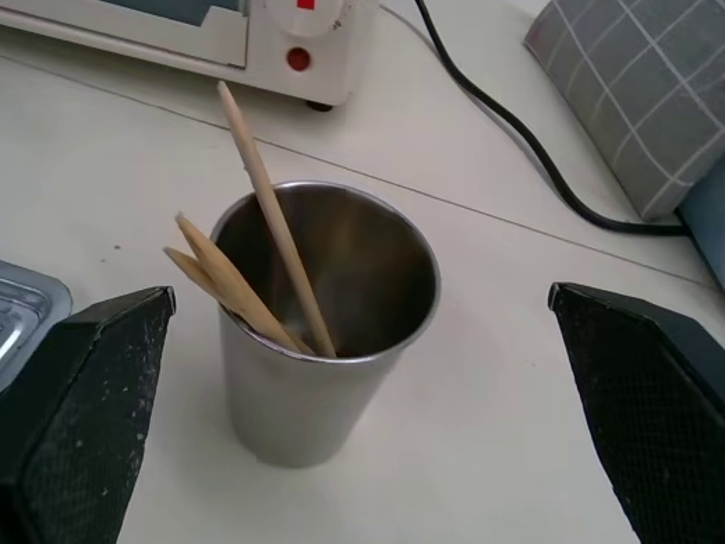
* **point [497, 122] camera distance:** 37.6 centimetres.
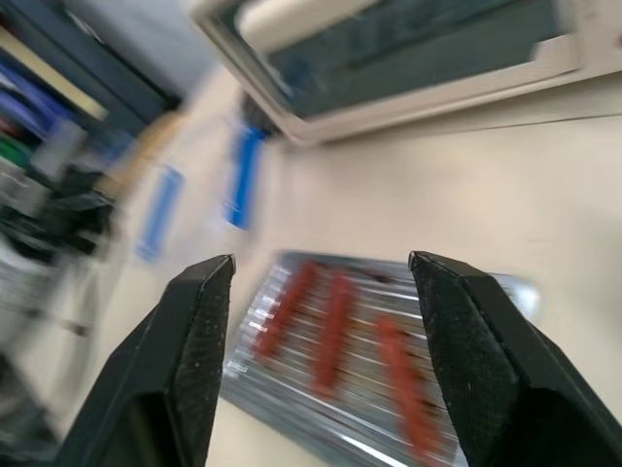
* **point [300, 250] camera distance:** 36.8 centimetres.
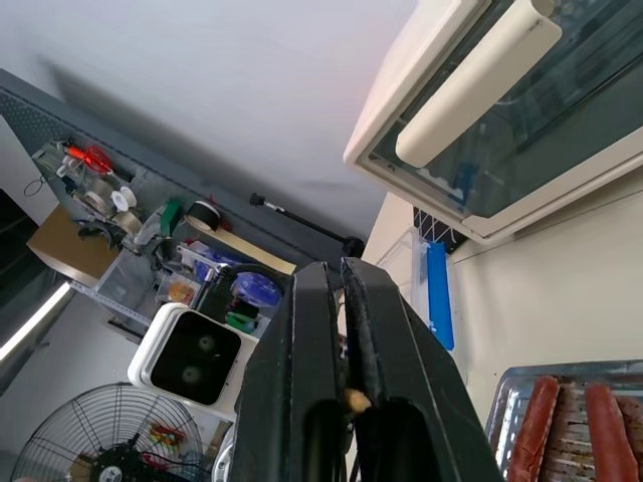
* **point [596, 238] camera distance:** 32.1 centimetres.
